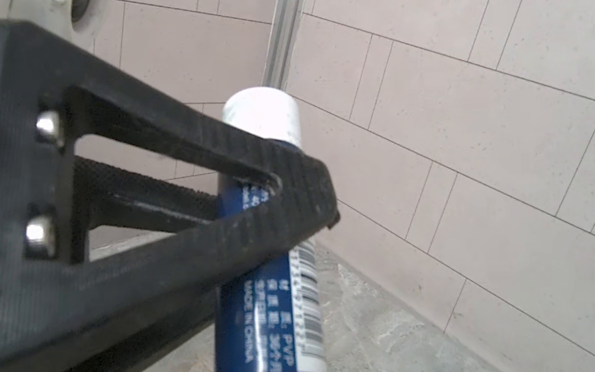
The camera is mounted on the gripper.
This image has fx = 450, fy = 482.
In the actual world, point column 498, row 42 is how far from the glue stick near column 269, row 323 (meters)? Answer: 0.571 meters
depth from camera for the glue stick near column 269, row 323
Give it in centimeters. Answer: 9.6 centimeters
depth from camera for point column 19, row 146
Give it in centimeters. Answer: 7.7 centimeters
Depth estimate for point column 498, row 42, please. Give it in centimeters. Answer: 56.7 centimeters
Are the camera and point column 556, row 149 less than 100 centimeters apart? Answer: yes
